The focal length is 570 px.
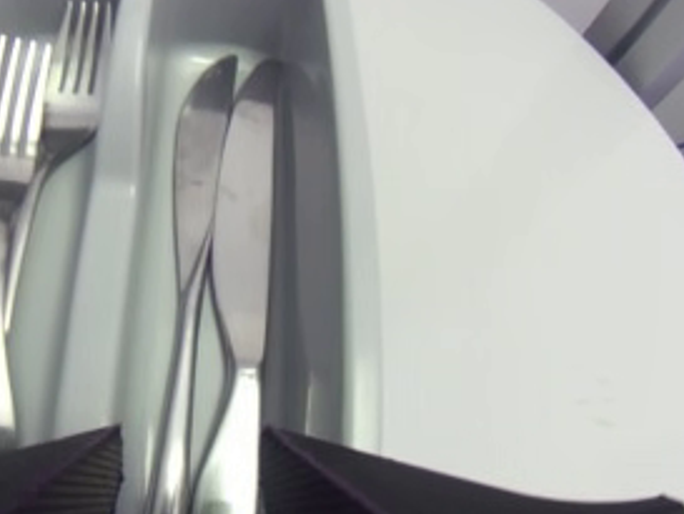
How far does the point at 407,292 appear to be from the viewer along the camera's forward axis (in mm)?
204

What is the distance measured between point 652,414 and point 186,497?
0.20 m

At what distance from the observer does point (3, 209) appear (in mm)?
161

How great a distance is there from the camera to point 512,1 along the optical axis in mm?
322

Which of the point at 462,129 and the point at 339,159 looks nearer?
the point at 339,159

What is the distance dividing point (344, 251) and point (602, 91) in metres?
0.26

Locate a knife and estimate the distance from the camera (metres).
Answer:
(196,206), 0.188 metres

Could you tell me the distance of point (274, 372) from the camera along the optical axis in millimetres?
168

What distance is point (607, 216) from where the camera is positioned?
0.855 ft

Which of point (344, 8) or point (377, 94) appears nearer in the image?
point (344, 8)

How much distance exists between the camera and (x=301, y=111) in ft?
0.61

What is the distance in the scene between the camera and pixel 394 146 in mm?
233

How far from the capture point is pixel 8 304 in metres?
0.15

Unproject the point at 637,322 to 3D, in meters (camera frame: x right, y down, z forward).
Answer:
(0.140, 0.027, 0.239)

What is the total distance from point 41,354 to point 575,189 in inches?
9.39

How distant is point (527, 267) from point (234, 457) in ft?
0.46

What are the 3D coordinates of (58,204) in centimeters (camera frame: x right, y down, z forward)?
(-9.2, -1.8, 17.0)

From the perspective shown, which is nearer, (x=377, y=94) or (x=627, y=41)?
(x=377, y=94)
